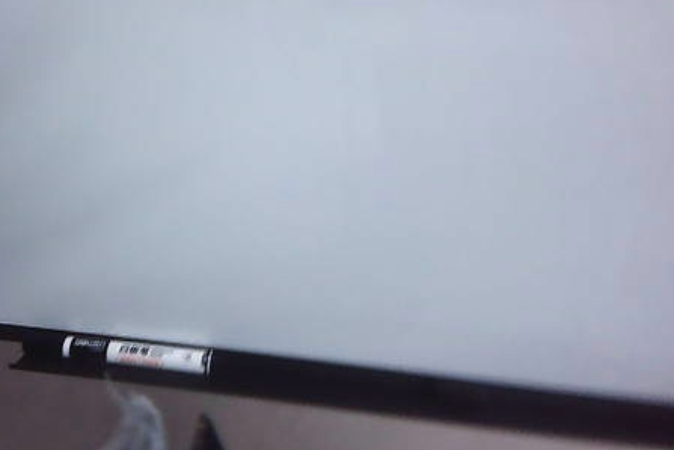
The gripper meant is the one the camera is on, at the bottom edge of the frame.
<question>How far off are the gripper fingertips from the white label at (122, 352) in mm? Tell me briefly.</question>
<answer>406 mm in a straight line.</answer>
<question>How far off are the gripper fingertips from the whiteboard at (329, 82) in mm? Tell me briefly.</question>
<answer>315 mm in a straight line.</answer>
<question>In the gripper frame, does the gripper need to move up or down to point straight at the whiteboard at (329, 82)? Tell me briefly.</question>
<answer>Move down.</answer>
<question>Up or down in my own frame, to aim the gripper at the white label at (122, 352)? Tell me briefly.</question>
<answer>You'd move down.</answer>
